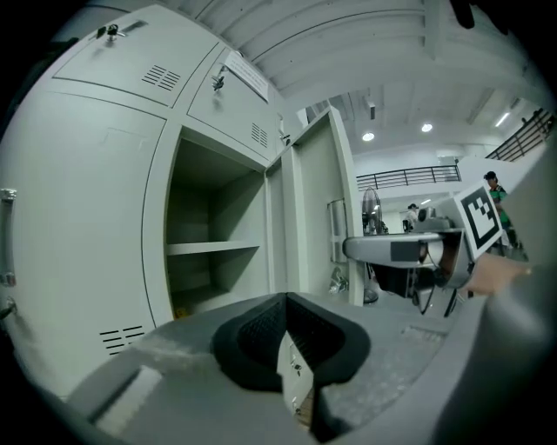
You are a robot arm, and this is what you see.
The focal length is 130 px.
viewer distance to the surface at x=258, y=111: 34.2 centimetres.
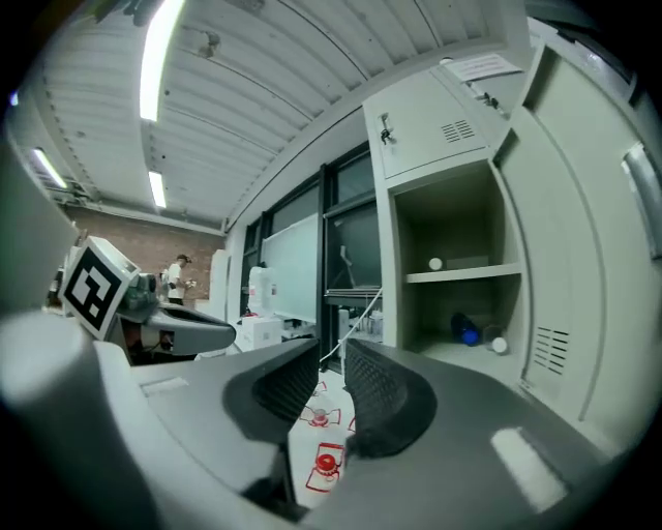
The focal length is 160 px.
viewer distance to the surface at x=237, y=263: 316.0 centimetres.
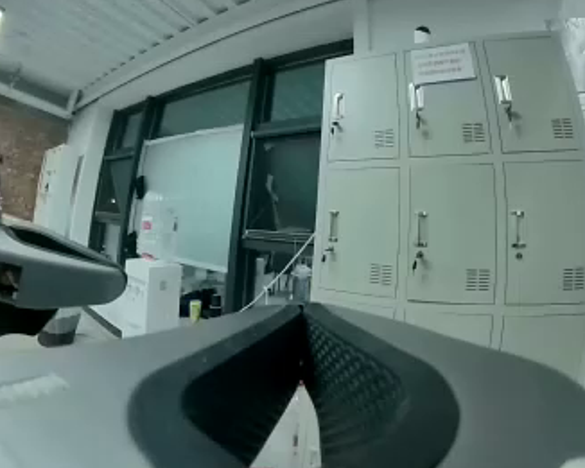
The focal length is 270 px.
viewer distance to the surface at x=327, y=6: 140.6 centimetres.
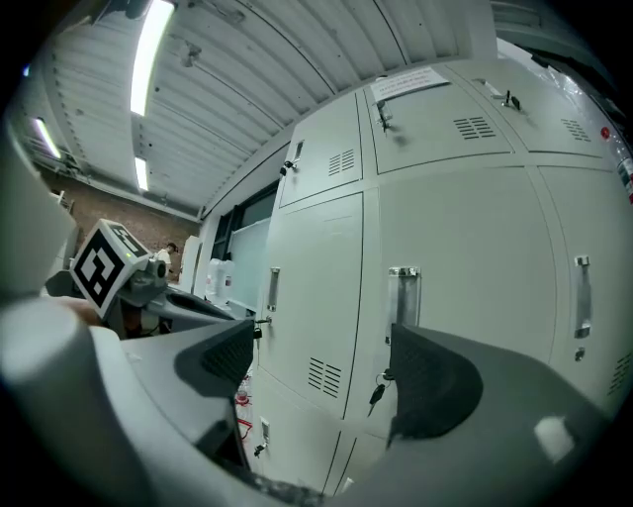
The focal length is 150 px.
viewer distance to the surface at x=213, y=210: 313.7 centimetres.
